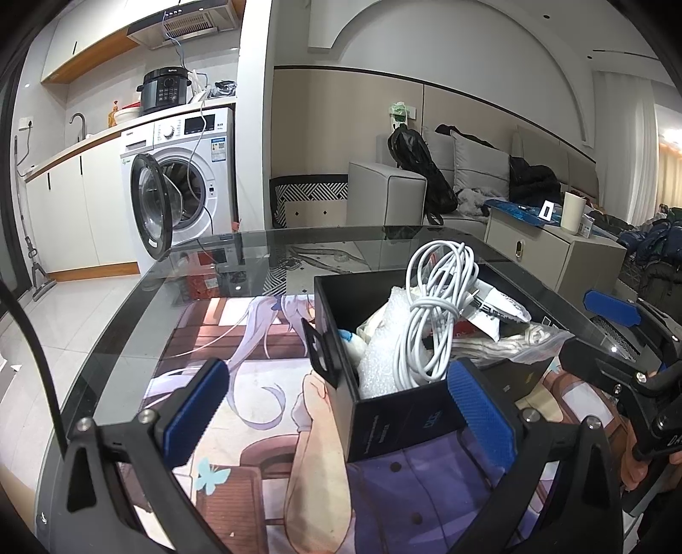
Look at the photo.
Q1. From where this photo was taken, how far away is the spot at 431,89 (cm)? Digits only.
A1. 143.2

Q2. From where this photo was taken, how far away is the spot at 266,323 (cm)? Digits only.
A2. 26.7

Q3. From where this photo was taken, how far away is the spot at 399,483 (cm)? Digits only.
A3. 12.7

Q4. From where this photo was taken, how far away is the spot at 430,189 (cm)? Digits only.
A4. 105.6

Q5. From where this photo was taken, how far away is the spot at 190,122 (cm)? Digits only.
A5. 87.1

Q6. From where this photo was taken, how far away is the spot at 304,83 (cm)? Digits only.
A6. 133.3

